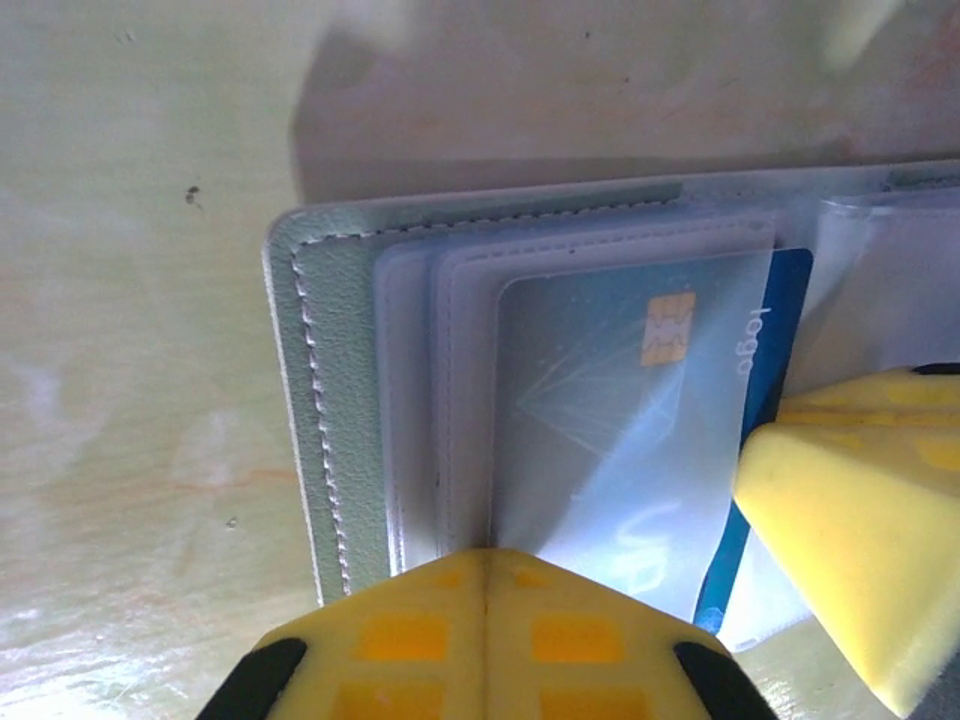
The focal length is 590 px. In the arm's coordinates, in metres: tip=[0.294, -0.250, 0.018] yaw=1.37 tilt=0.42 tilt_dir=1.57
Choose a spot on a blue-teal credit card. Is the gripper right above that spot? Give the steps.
Blue-teal credit card: pixel (632, 368)
Spot straight below the gripper: (486, 543)
Offset right in the picture ≈ 0.023 m
Offset up in the picture ≈ 0.029 m
Picture right, in the arm's axes = (cos(yaw), sin(yaw)) = (cos(1.37), sin(1.37)) = (0.199, 0.980)
Picture up, in the arm's axes = (-sin(yaw), cos(yaw)) = (-0.980, 0.199)
Move = offset right × picture right + offset up × picture up = 0.023 × (0.199, 0.980) + 0.029 × (-0.980, 0.199) = (-0.024, 0.028) m
Target = tip + move = (0.294, -0.250) + (-0.024, 0.028) = (0.270, -0.222) m
Length of the move = √((-0.024)² + 0.028²) = 0.037 m
Lined up (within 0.02 m)? 0.037 ≥ 0.02, so no
